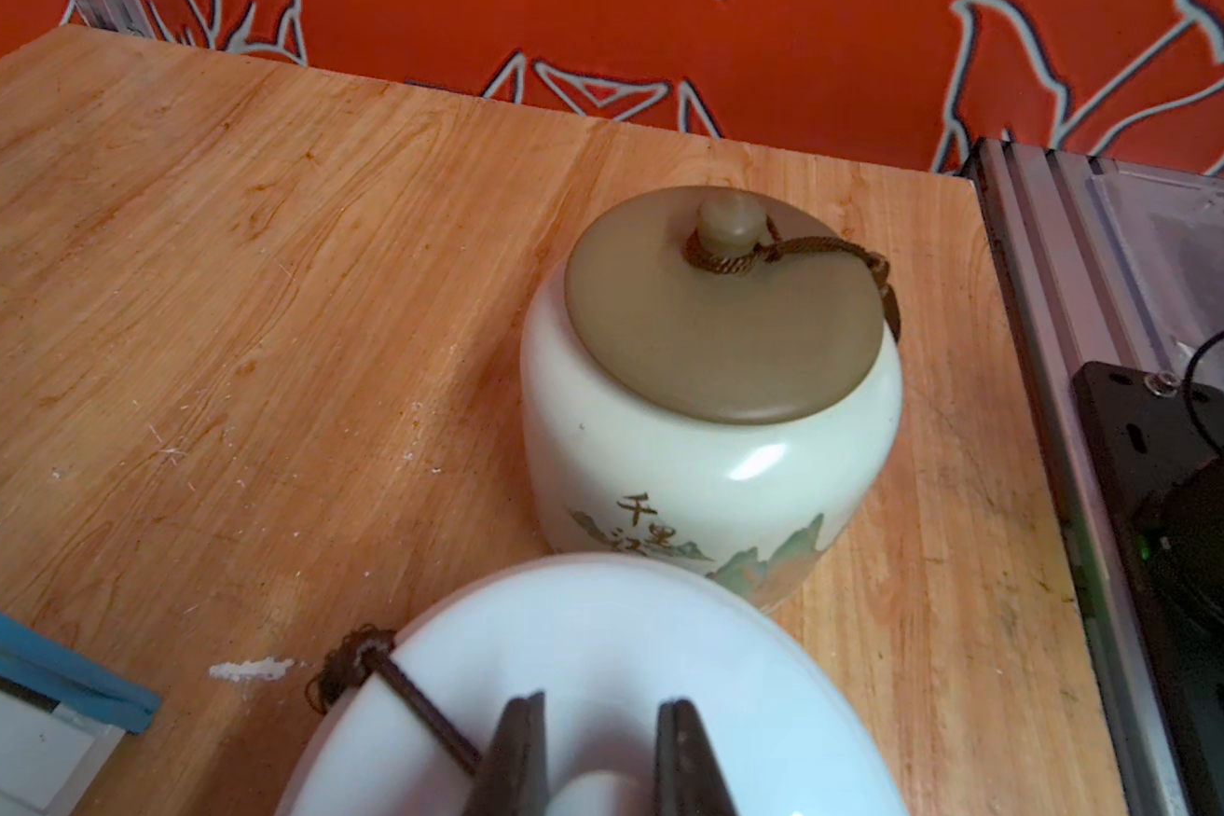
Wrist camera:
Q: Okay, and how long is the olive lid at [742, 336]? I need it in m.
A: 0.095
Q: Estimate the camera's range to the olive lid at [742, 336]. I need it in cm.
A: 17.6
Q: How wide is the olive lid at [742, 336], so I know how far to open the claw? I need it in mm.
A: 64
